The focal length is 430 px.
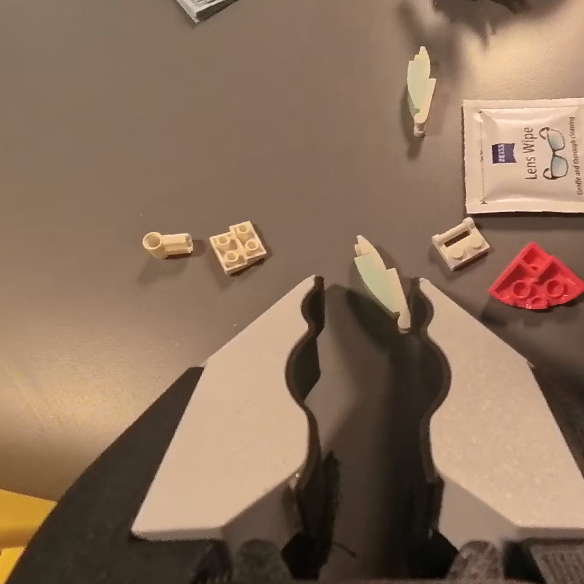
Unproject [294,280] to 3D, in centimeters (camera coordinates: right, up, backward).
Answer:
(0.3, 0.4, -16.2)

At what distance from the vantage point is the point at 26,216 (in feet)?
0.662

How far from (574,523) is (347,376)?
0.093 meters

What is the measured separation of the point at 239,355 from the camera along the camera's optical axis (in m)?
0.101

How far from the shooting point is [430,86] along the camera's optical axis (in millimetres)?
171

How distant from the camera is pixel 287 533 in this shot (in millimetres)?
70

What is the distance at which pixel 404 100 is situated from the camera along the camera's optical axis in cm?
18.1

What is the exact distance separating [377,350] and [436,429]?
7.1 centimetres

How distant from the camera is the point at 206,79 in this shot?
0.209m

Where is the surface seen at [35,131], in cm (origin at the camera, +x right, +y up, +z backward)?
(-10.7, 6.9, -21.9)

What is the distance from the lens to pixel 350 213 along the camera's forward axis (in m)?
0.167

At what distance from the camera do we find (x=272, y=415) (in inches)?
3.26

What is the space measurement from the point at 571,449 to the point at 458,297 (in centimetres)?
8.4

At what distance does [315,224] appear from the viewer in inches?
6.67

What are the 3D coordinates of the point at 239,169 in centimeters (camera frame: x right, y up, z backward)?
(-1.8, 4.9, -18.7)
